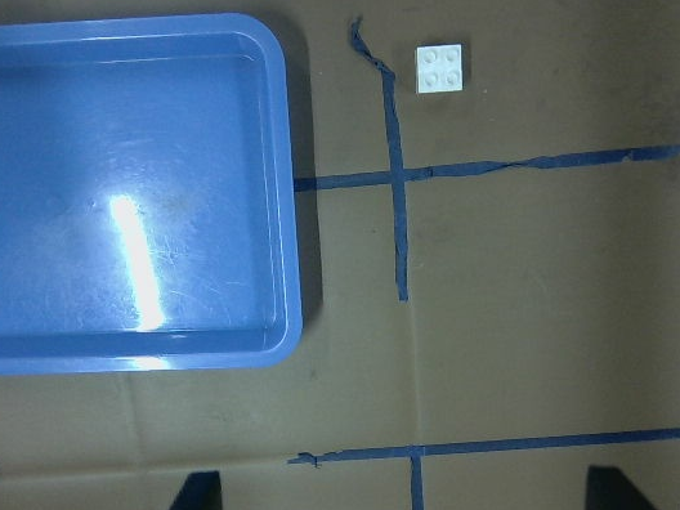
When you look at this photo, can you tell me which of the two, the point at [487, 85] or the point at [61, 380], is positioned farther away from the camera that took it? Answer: the point at [61, 380]
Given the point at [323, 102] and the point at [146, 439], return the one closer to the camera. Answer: the point at [323, 102]
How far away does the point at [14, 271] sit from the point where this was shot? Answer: 503 millimeters
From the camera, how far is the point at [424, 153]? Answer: 466 millimeters
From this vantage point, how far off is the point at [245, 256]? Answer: 490 millimeters
